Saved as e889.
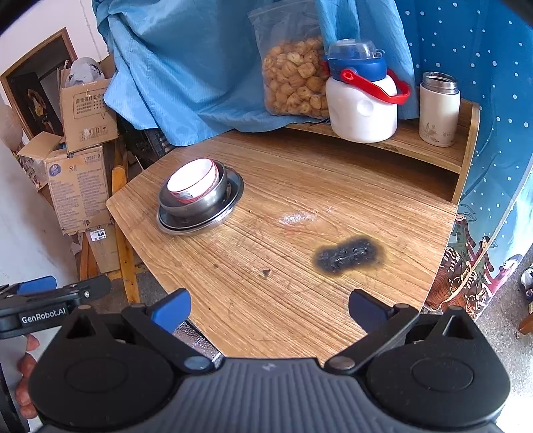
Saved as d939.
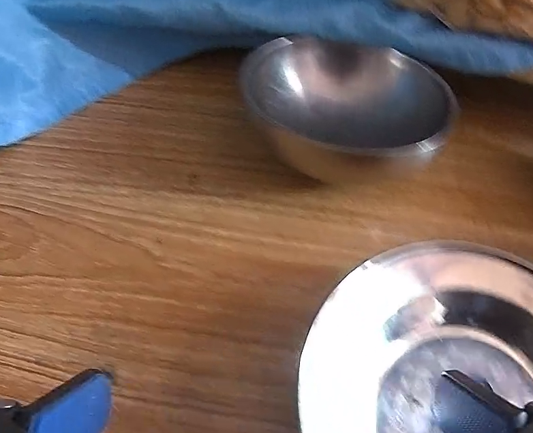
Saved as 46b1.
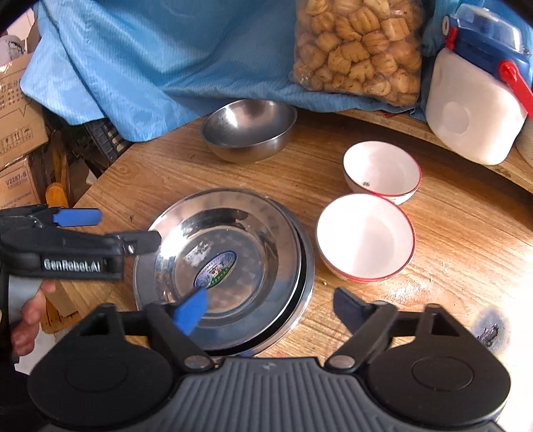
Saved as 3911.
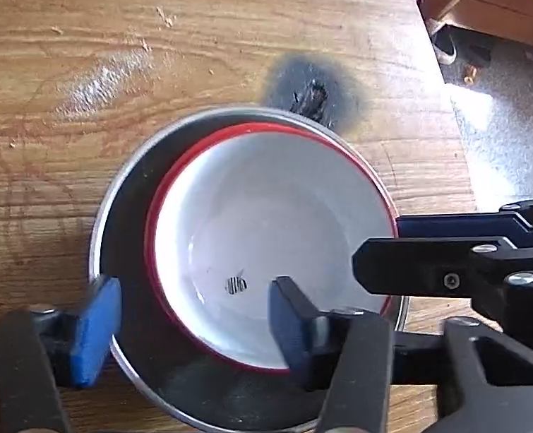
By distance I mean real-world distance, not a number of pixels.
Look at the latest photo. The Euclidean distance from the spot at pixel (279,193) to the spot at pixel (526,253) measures 9.6 cm.
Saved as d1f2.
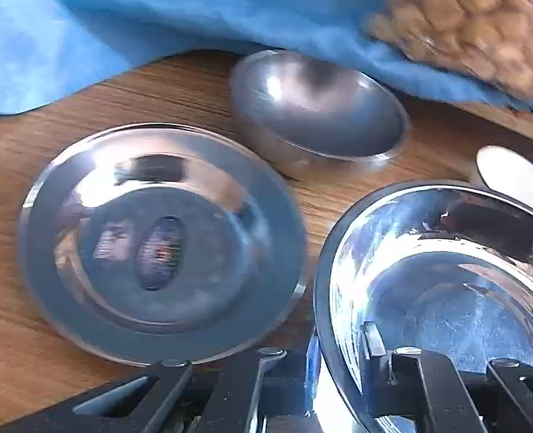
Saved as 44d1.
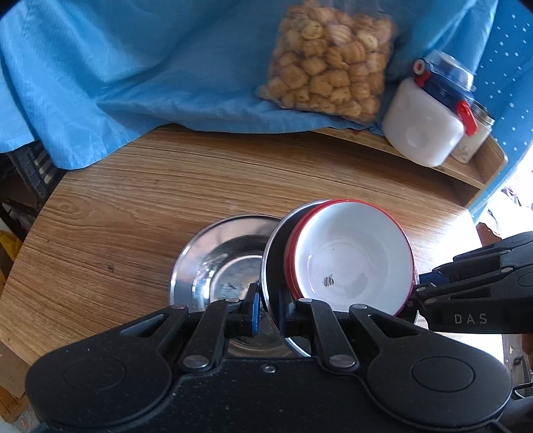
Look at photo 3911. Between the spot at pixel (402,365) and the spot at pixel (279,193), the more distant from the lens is the spot at pixel (279,193).
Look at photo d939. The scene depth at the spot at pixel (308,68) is 31.3 cm.
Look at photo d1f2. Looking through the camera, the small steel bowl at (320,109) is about 32.0 cm away.
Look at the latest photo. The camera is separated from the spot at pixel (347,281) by 16.4 cm.
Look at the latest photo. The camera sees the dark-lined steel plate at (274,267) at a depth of 14.8 cm.
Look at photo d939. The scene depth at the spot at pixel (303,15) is 31.0 cm.
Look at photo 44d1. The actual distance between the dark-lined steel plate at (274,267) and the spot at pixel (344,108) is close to 24.8 cm.
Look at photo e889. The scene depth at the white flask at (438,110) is 26.3 cm.
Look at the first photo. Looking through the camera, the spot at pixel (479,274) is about 42.0 cm away.
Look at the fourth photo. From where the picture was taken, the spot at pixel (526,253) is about 13.3 cm away.
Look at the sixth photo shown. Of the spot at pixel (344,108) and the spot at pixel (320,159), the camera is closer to the spot at pixel (344,108).
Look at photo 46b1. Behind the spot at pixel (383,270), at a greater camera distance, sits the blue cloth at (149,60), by 13.0 cm.
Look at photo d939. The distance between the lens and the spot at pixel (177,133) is 32.9 cm.
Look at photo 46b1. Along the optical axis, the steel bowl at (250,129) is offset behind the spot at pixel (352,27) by 14.4 cm.
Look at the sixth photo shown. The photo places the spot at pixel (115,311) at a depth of 20.4 cm.
